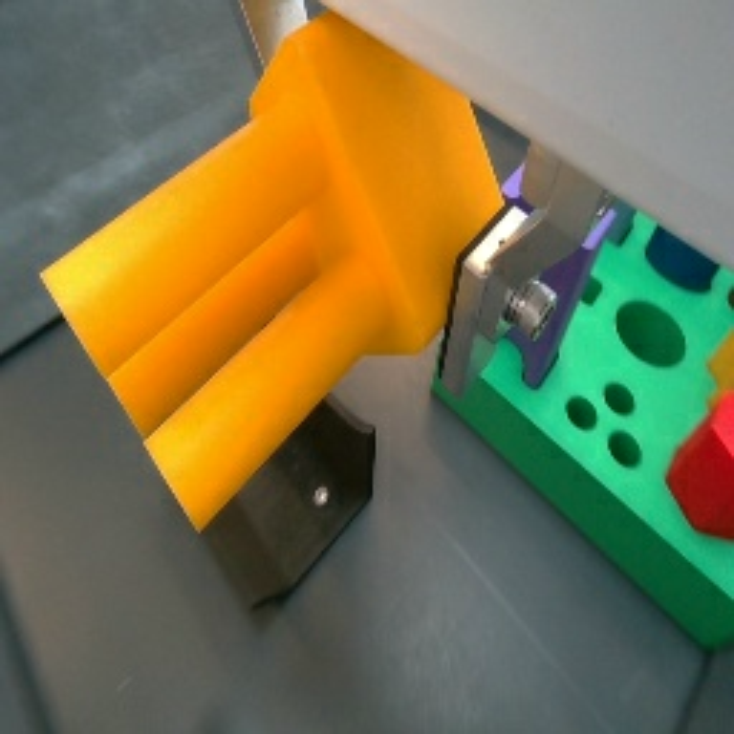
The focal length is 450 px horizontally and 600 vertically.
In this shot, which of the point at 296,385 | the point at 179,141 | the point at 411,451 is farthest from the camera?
the point at 179,141

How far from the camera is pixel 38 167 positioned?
40.3cm

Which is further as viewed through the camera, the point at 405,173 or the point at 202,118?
the point at 202,118

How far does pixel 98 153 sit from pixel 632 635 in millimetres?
533

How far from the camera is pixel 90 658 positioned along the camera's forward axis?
28.5 centimetres

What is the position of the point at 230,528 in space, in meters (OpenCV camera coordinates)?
(-0.086, 0.082, 0.300)

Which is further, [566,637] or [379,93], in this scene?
[566,637]

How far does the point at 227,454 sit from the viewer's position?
0.106m

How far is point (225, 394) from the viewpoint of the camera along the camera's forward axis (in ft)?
0.353

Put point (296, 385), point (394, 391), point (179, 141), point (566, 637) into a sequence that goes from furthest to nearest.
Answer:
1. point (179, 141)
2. point (394, 391)
3. point (566, 637)
4. point (296, 385)

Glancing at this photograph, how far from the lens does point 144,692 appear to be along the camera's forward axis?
276 mm

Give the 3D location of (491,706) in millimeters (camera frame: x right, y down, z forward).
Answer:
(82, 158, 274)

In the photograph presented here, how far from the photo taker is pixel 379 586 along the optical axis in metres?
0.308

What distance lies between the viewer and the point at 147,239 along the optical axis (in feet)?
0.307

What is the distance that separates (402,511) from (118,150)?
0.372m

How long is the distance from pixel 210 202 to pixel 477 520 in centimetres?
28.3

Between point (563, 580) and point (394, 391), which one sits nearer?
point (563, 580)

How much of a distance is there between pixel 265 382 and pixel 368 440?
0.584 ft

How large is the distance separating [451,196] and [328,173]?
39 millimetres

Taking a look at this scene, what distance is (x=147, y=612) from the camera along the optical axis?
298 mm

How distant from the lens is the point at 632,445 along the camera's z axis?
309mm

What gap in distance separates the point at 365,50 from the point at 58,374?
38.4 centimetres

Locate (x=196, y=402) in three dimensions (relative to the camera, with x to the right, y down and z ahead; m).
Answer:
(-0.039, 0.006, 0.107)
